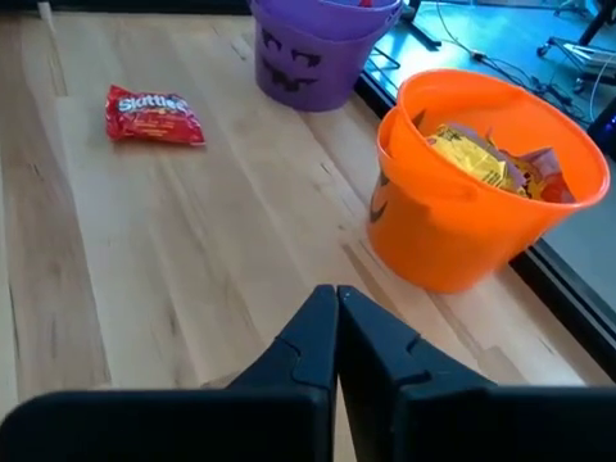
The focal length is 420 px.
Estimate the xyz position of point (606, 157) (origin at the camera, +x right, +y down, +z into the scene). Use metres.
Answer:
(1.745, -0.432, 2.445)

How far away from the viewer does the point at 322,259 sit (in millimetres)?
318

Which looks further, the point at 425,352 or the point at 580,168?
the point at 580,168

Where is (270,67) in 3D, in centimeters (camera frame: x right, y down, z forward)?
(-3.9, -16.8, 42.6)

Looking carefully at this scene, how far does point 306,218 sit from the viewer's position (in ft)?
1.125

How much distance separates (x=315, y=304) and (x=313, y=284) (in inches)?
8.30

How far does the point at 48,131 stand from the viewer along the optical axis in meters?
0.339

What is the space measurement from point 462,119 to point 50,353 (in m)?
0.335

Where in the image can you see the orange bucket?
[479,180]

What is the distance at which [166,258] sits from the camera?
0.938 feet

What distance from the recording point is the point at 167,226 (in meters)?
0.304

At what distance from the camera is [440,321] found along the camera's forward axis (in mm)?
305

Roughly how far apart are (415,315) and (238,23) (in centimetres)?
45.1

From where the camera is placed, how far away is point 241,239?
31.3 centimetres

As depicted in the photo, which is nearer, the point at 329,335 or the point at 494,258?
the point at 329,335

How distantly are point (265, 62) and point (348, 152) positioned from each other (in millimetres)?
127

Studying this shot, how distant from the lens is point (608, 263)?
1.800 m

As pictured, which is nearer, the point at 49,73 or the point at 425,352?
the point at 425,352
